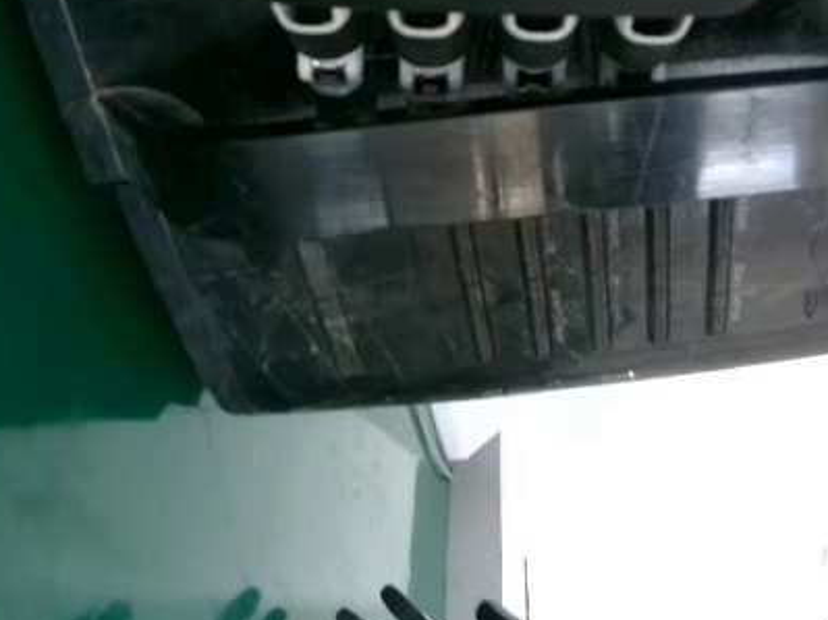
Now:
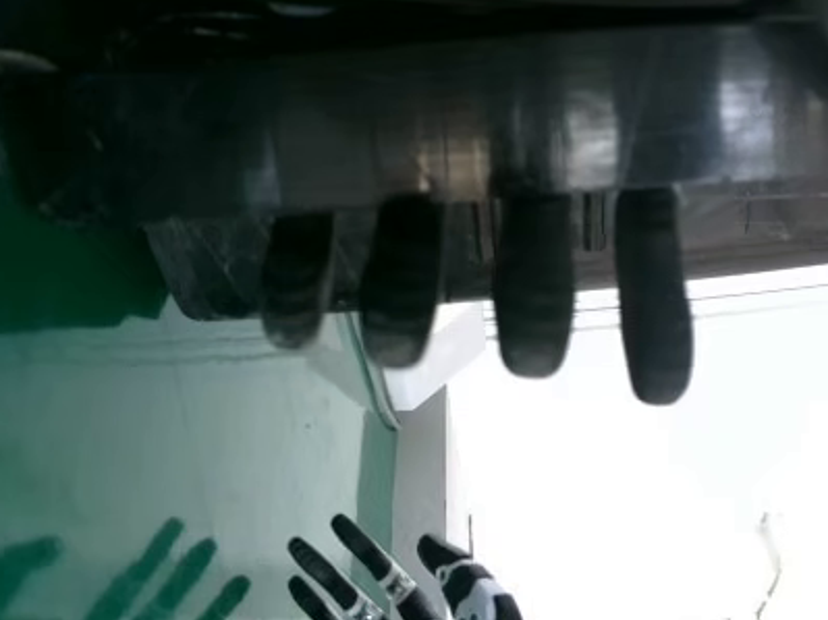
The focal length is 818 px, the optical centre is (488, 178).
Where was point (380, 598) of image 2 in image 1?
out of view
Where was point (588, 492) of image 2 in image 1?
[646, 529]
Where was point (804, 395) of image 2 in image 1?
out of view
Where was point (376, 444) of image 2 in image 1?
[429, 495]
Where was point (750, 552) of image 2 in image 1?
[810, 585]
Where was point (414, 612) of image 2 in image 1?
out of view
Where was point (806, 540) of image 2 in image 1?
out of view
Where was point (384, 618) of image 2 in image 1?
out of view
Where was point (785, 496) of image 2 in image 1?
out of view
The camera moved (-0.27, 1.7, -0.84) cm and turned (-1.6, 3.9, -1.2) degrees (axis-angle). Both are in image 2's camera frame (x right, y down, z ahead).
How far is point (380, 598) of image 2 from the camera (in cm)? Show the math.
Match in image 1: out of view, so can't triangulate
Depth by eye ~ 32.3 cm
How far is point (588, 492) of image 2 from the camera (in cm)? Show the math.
Match in image 1: (646, 529)
Lens distortion: too large to triangulate
Depth by eye ~ 93.7 cm
